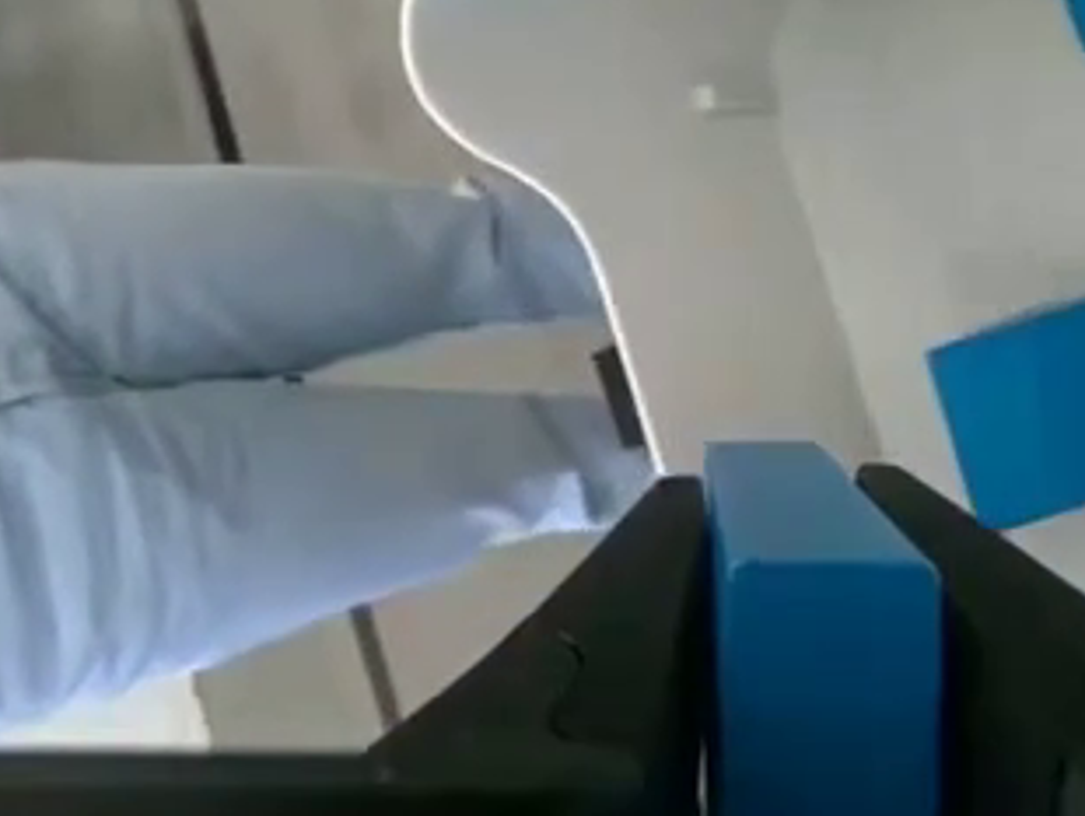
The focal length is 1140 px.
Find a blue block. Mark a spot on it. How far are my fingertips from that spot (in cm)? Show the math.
Where the fingertips would meet: pixel (759, 516), depth ≈ 10.9 cm
Blue block: pixel (820, 562), depth ≈ 7.1 cm
Forward = object depth - fingertip depth = 7.1 - 10.9 = -3.8 cm
Right of the fingertips ≈ 0.0 cm
Down from the fingertips ≈ -0.4 cm
Total distance = √(forward² + right² + down²) = √((-3.8)² + 0.0² + (-0.4)²) = 3.8 cm
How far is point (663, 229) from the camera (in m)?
0.194
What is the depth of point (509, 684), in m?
0.065
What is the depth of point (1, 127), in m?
2.498
